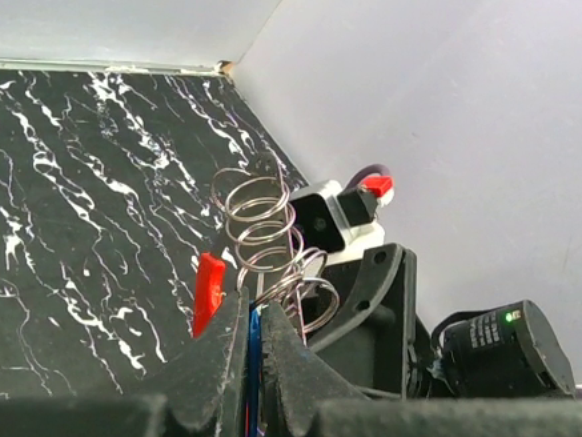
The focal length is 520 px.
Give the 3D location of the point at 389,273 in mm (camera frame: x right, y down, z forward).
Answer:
(48, 27, 258)

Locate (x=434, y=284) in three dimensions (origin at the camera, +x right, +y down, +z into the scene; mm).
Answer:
(207, 96, 763)

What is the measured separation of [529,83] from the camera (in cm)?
65.4

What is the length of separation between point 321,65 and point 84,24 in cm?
34.8

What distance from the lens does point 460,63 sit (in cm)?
69.5

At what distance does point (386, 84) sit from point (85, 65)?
404 millimetres

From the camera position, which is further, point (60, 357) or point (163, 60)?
point (163, 60)

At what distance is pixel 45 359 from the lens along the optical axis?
0.377 meters

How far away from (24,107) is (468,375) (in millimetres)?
485

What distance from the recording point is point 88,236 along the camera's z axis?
47.4 cm

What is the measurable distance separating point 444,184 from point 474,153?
0.057 meters

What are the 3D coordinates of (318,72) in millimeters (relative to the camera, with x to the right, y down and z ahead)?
(41, -221, 811)

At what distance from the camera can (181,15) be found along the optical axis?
2.349ft

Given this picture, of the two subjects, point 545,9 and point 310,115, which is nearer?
point 545,9

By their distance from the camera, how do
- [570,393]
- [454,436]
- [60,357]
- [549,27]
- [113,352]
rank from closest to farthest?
[454,436] → [570,393] → [60,357] → [113,352] → [549,27]

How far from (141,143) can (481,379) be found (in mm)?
455

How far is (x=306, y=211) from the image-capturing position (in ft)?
1.069

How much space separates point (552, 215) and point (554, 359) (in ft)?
1.325

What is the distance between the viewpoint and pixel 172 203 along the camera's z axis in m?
0.576

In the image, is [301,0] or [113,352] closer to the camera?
[113,352]

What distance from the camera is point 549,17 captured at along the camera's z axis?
0.634m

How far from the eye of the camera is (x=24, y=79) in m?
0.555

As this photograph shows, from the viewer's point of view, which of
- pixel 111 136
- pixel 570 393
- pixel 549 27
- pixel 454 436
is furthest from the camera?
pixel 549 27
